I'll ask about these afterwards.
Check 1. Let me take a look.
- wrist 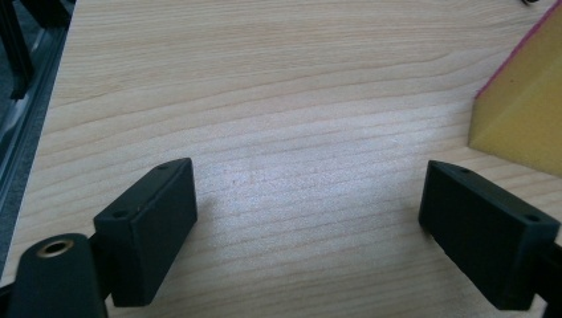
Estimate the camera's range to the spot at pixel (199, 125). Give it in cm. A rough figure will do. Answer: About 12 cm.
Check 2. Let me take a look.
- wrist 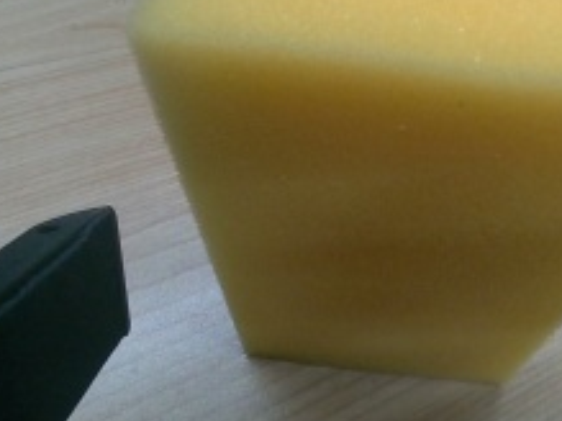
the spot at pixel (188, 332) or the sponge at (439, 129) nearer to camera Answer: The sponge at (439, 129).
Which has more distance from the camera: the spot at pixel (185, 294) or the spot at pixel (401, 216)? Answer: The spot at pixel (185, 294).
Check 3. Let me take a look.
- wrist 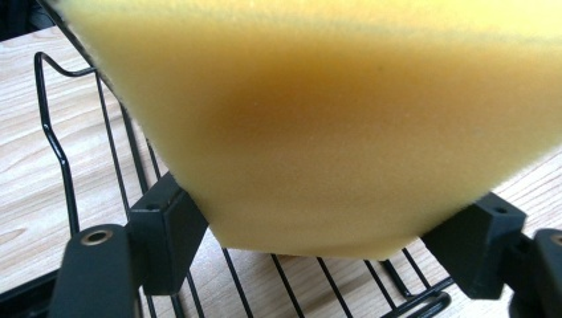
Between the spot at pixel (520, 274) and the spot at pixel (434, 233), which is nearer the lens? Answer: The spot at pixel (520, 274).
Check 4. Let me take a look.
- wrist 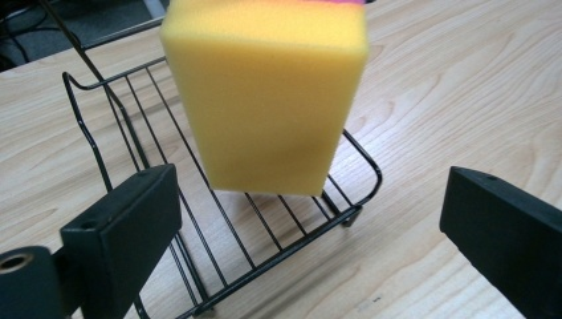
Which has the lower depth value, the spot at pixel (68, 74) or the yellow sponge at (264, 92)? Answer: The yellow sponge at (264, 92).
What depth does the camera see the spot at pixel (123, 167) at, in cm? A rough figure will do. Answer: About 23 cm.
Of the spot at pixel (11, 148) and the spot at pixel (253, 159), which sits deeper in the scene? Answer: The spot at pixel (11, 148).
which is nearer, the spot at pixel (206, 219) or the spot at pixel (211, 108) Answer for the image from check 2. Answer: The spot at pixel (211, 108).
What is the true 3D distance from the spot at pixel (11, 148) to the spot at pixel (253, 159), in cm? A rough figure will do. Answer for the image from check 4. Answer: About 23 cm.
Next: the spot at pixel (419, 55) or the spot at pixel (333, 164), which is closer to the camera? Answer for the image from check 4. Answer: The spot at pixel (333, 164).
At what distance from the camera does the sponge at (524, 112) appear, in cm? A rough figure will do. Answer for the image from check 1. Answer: About 9 cm.
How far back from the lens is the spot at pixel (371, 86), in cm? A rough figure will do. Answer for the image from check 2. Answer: About 6 cm.
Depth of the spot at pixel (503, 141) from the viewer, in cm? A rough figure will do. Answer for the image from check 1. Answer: About 11 cm.
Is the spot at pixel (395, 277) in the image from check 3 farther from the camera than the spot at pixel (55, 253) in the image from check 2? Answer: Yes.
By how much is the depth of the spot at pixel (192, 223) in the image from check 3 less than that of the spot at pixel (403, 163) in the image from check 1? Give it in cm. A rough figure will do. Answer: 3 cm.
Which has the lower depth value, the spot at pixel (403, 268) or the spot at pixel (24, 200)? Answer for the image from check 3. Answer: The spot at pixel (403, 268).
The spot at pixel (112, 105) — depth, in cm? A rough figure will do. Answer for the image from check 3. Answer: About 21 cm.
